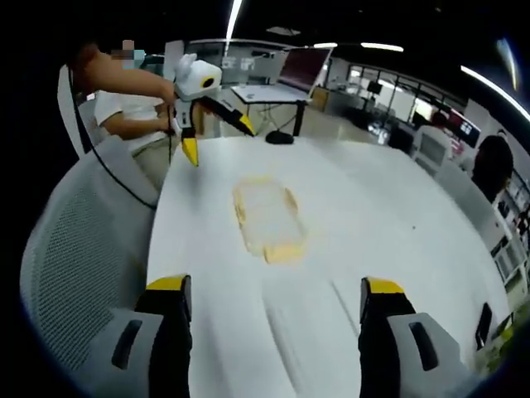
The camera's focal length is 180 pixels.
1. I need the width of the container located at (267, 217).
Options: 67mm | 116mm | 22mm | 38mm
116mm
